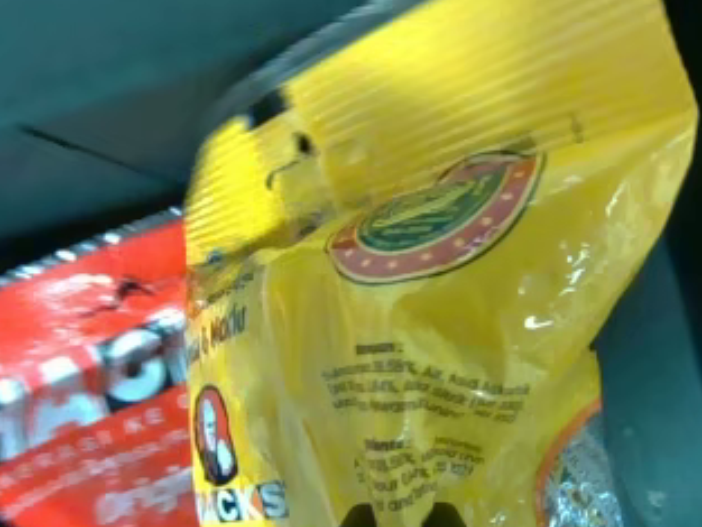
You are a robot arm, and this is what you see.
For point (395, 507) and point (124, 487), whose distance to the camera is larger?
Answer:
Point (124, 487).
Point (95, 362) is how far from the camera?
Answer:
Approximately 0.167 metres.
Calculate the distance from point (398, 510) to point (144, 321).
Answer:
Approximately 0.100 metres.
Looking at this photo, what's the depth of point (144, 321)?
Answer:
Approximately 0.166 metres.
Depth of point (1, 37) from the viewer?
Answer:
Approximately 0.133 metres.
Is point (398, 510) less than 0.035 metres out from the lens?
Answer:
No.
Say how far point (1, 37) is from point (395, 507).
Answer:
Approximately 0.108 metres.
